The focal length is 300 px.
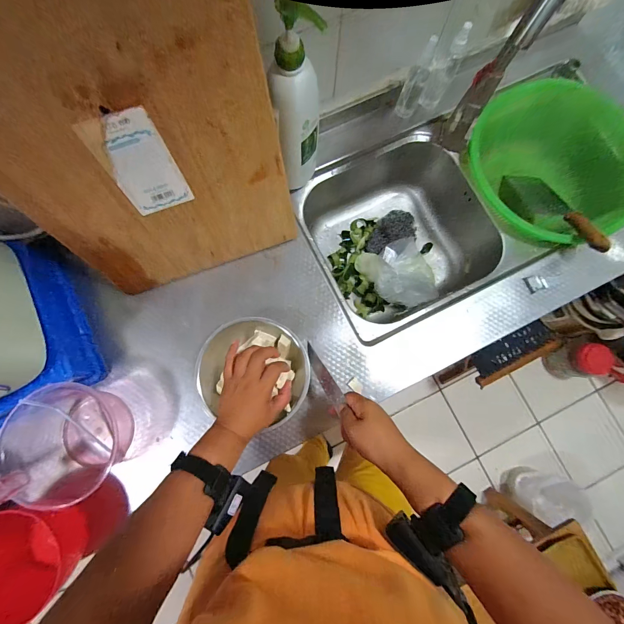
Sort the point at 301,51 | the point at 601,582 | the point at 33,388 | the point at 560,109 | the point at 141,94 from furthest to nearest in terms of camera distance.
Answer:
the point at 601,582 > the point at 560,109 > the point at 33,388 > the point at 301,51 > the point at 141,94

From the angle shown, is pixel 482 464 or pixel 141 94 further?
pixel 482 464

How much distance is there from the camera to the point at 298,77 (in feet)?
1.289

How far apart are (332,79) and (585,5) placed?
0.346 m

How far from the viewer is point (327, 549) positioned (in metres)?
0.287

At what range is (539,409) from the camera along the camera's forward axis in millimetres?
1237

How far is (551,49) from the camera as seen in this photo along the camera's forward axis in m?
0.701

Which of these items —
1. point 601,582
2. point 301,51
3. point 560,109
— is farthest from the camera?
point 601,582

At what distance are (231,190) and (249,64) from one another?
0.530ft

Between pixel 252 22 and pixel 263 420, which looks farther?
pixel 263 420

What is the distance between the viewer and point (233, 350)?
47.0 centimetres

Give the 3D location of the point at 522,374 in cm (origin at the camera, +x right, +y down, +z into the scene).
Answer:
(87.1, 25.9, 124.7)

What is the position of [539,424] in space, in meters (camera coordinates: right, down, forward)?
(0.930, 0.461, 1.230)

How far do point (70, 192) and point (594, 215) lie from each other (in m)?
0.972

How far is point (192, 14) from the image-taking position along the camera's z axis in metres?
0.285

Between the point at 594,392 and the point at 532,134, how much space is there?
1.079 m

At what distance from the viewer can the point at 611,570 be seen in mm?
1060

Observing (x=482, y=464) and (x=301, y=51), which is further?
(x=482, y=464)

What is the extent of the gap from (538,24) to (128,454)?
78.1 centimetres

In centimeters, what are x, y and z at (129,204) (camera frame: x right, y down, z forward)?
(-25.1, -14.9, 41.4)

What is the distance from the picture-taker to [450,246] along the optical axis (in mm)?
759

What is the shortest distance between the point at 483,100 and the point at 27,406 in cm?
89.1

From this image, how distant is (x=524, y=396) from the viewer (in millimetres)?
1247
